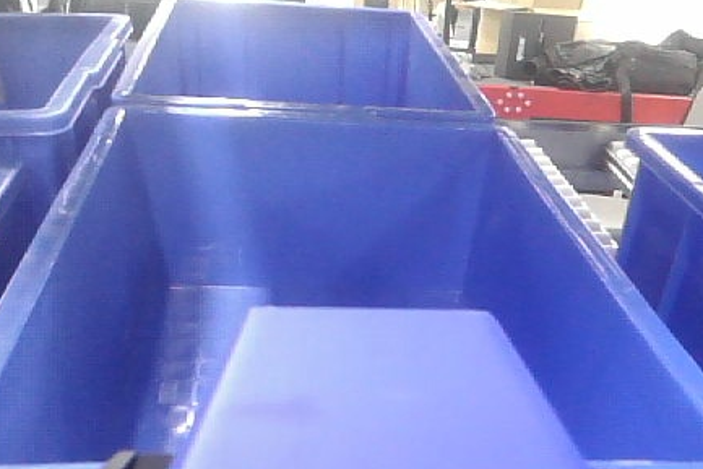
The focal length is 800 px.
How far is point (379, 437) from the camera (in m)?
0.085
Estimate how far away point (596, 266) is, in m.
0.501
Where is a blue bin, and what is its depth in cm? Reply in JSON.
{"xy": [207, 54], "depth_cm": 109.0}
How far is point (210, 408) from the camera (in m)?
0.092
